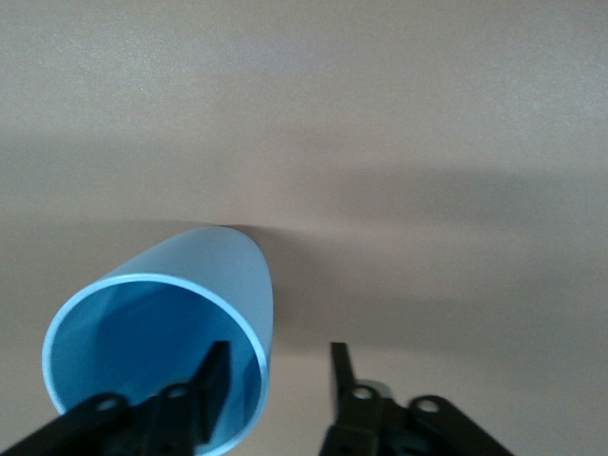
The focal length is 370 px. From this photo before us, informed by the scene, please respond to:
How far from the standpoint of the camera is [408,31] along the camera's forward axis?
18.6 centimetres

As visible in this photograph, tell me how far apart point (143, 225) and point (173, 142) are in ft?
0.18

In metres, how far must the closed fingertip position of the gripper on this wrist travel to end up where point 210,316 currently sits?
0.07

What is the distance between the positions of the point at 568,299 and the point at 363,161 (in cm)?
15.3

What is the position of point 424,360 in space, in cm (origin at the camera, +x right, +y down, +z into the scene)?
(7.6, 8.5, 23.7)

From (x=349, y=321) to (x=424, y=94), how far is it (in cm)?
13.9

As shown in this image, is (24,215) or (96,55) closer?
(96,55)

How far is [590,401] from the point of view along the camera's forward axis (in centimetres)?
24.1

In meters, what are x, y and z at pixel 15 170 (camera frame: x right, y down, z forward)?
(-0.169, -0.034, 0.212)

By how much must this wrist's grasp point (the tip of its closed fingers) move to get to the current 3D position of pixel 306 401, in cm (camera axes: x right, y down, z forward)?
(1.1, 5.7, 8.5)

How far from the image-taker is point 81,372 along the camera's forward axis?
0.451ft

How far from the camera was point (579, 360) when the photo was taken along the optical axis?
9.18 inches

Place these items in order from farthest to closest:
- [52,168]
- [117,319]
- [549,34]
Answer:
1. [52,168]
2. [549,34]
3. [117,319]

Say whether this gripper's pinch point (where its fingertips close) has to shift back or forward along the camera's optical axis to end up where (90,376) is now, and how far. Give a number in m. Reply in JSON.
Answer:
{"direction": "back", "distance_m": 0.023}

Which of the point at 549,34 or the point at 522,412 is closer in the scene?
the point at 549,34

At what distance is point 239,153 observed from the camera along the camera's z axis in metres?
0.20

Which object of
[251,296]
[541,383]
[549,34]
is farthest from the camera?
[541,383]

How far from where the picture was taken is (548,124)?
0.20 m

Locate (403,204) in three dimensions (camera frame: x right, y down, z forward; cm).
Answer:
(5.5, -1.4, 21.0)

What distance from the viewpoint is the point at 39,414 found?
0.851 ft

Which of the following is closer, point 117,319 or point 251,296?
point 251,296

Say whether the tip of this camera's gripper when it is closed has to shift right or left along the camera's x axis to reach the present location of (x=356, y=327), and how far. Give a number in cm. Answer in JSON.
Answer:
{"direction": "right", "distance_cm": 4.3}

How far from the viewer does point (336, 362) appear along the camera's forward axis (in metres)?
0.14

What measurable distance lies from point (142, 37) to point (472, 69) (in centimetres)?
17.3

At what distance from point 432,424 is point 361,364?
14.4cm

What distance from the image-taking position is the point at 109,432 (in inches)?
4.00

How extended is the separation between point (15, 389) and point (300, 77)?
28.3cm
